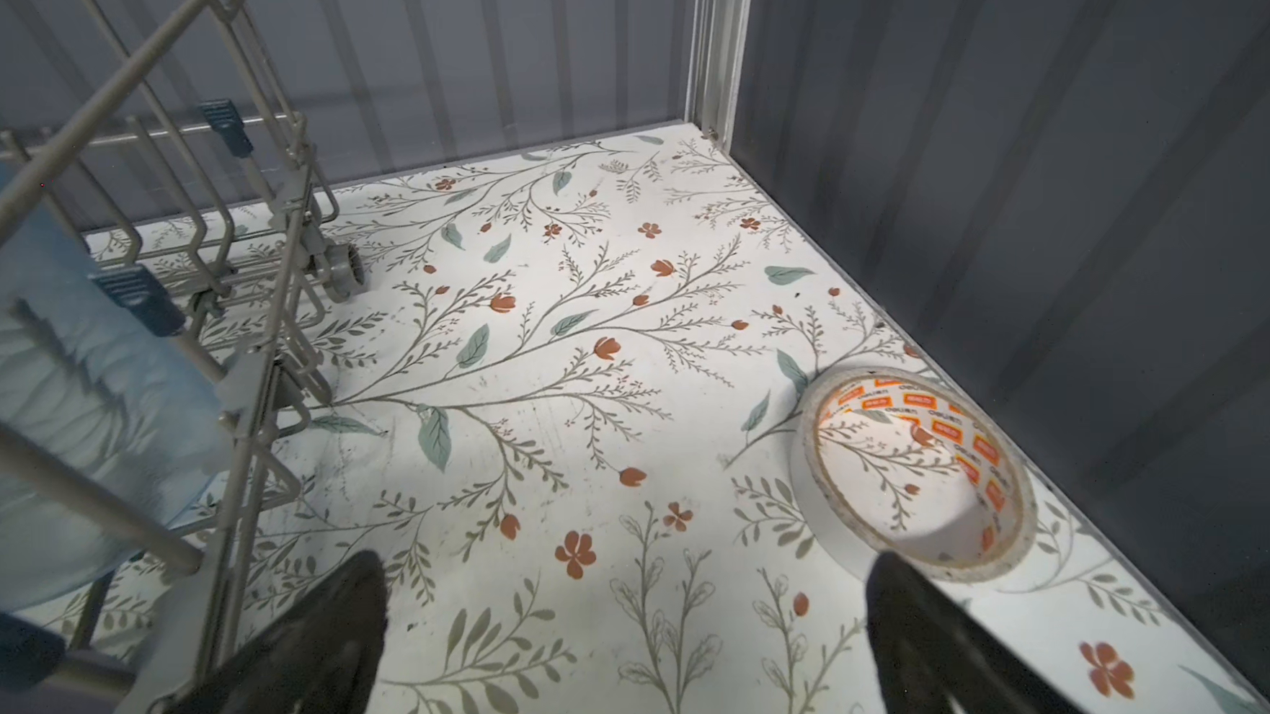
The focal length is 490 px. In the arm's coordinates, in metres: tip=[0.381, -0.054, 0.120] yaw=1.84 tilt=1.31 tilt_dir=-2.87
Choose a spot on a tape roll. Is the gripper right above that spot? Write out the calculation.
Tape roll: at (908, 480)
Where the gripper would land: (619, 709)
Error right in the image ≈ 0.132 m
Error up in the image ≈ 0.077 m
Image right, in the arm's axes = (cos(yaw), sin(yaw)) = (cos(1.84), sin(1.84)) = (-0.266, 0.964)
Image up, in the arm's axes = (-sin(yaw), cos(yaw)) = (-0.964, -0.266)
Move = error right × image right + error up × image up = 0.132 × (-0.266, 0.964) + 0.077 × (-0.964, -0.266) = (-0.109, 0.107) m
Target = tip + move = (0.381, -0.054) + (-0.109, 0.107) = (0.272, 0.053) m
Distance to move = √((-0.109)² + 0.107²) = 0.153 m
Lined up (within 0.02 m)? 0.153 ≥ 0.02, so no
